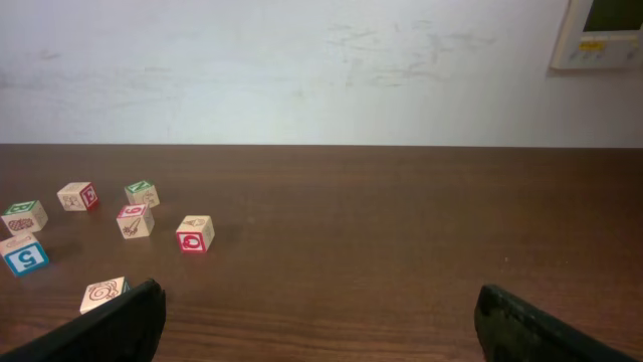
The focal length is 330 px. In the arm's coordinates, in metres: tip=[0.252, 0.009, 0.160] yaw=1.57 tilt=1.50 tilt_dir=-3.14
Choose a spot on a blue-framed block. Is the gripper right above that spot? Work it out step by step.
Blue-framed block: pixel (25, 259)
Where the gripper would land: below the image
Offset right in the image ≈ -0.321 m
Offset up in the image ≈ 0.192 m
Image right, in the arm's axes = (cos(yaw), sin(yaw)) = (cos(1.57), sin(1.57)) = (0.001, 1.000)
Image up, in the arm's axes = (-sin(yaw), cos(yaw)) = (-1.000, 0.001)
Move = offset right * image right + offset up * image up = -0.321 * (0.001, 1.000) + 0.192 * (-1.000, 0.001) = (-0.192, -0.321) m
New position = tip + move = (0.252, 0.009) + (-0.192, -0.321) = (0.060, -0.312) m
Distance to move = sqrt((-0.192)^2 + (-0.321)^2) = 0.374 m
Lined up (within 0.02 m)? 0.374 >= 0.02, so no
